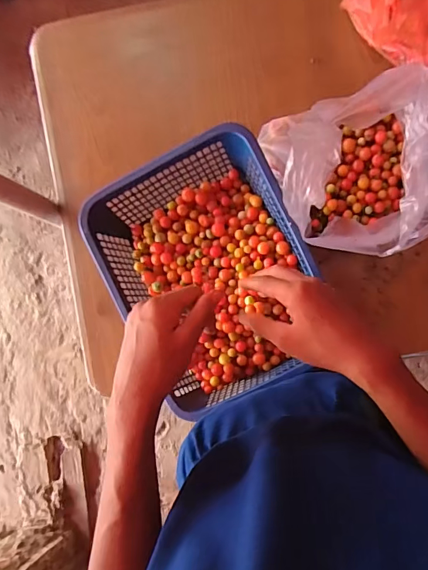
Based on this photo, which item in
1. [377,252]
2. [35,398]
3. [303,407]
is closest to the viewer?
[303,407]

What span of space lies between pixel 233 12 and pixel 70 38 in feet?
0.866

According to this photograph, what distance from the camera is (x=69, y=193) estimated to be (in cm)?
76.2

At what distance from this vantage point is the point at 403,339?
622mm

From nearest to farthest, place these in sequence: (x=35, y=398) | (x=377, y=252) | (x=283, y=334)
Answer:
(x=283, y=334), (x=377, y=252), (x=35, y=398)

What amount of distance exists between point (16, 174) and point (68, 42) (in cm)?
98.5

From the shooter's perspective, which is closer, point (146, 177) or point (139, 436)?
point (139, 436)

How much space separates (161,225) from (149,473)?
428mm

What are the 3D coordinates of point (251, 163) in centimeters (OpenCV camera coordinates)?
(6.0, -16.6, 63.1)

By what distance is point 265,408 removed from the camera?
16.88 inches

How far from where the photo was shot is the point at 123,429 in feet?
1.102

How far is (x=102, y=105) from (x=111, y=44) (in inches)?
3.67

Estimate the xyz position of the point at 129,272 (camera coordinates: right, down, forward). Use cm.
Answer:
(-12.5, -1.0, 67.2)

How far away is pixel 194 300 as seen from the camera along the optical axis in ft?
1.272

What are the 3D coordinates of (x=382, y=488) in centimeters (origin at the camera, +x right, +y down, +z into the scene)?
(13.2, 16.0, 28.0)

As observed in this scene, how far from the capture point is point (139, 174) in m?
0.632

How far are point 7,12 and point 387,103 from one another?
5.503 ft

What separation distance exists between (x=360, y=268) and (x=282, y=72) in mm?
329

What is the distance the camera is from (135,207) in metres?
0.685

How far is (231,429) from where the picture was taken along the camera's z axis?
424mm

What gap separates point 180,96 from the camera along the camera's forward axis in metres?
0.747

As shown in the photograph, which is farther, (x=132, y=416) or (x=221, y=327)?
(x=221, y=327)

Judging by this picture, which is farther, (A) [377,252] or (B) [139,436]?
(A) [377,252]
